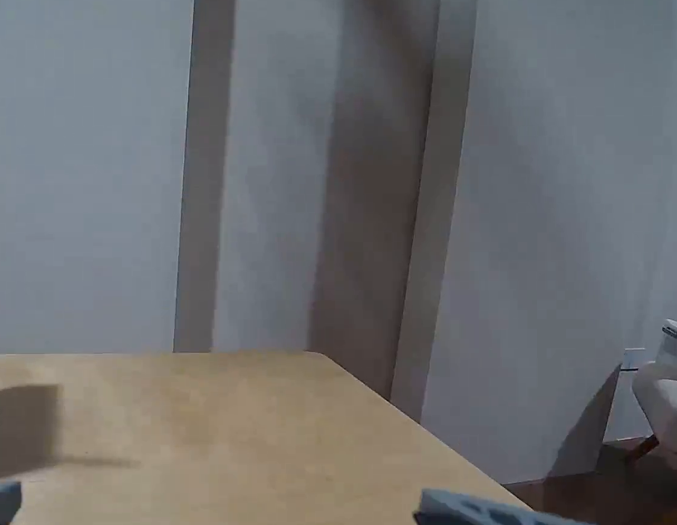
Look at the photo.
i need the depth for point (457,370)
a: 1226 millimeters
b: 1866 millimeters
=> b
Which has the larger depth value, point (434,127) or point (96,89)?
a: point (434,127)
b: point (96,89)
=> a
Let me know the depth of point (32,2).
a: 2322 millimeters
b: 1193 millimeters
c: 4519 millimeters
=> b
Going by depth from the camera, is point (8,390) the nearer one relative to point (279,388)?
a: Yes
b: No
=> a
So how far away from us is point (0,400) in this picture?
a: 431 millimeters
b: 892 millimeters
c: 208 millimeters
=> a
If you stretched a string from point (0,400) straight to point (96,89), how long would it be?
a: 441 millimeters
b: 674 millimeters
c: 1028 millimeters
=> c
